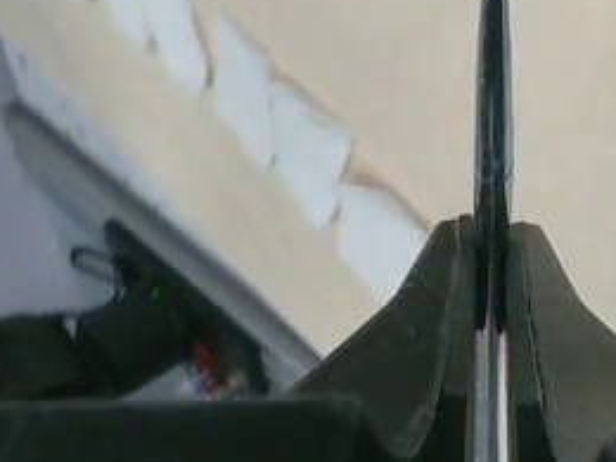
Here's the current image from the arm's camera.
How much more distant than the surface at <508, 283> is the surface at <39, 140>? In inches, please. A rough figure will do.
28 inches
How much more distant than the surface at <567, 5> is the surface at <313, 86>? In inches, please. A rough figure will do.
6 inches
Which is the far one, the surface at <467, 432> or the surface at <105, 95>?
the surface at <105, 95>
Distance, the surface at <313, 86> to the surface at <567, 5>? In inches, please. A rough figure will do.
6 inches
How far back from the lens is the surface at <560, 325>? In inches, please. A rough figure will do.
4 inches
